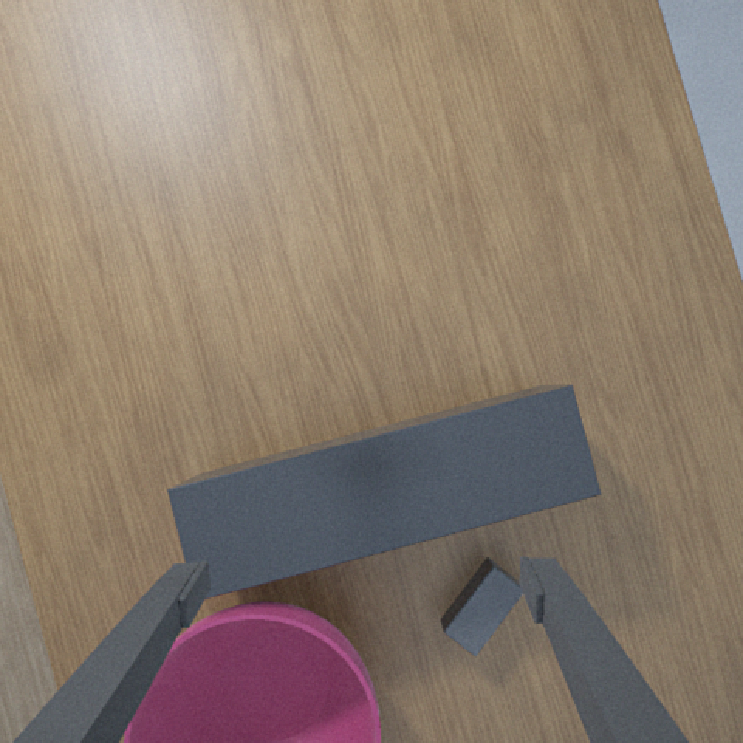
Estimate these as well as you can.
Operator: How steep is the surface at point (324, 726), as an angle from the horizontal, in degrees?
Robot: 39
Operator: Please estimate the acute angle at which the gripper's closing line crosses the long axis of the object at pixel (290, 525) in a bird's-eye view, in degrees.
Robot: 13
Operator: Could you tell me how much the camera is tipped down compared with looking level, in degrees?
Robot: 88
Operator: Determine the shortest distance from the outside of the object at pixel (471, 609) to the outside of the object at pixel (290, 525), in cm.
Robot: 3.9
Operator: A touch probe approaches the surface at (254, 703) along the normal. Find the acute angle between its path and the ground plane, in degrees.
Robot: 90
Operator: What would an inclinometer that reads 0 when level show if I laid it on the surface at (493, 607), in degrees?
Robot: 0
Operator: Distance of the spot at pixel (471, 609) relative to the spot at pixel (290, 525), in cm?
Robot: 13.6
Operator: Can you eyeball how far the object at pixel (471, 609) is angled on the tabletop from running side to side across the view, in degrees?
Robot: 52
